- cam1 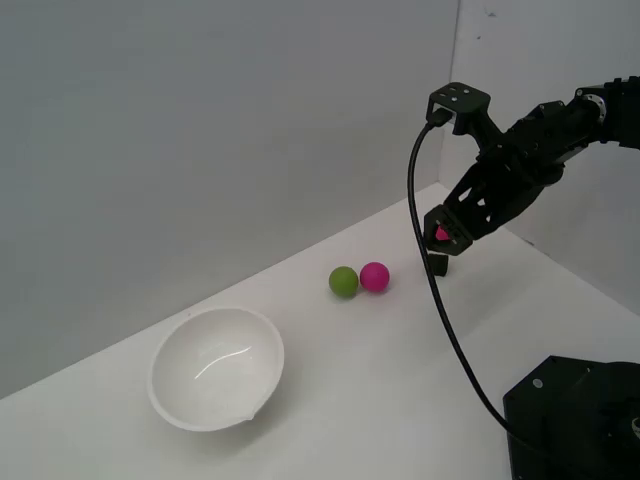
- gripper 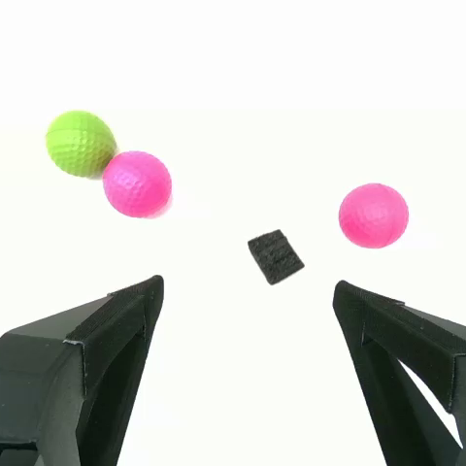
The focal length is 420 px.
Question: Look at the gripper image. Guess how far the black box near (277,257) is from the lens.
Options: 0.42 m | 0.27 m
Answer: 0.27 m

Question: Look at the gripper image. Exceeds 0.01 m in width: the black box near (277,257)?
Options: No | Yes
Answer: Yes

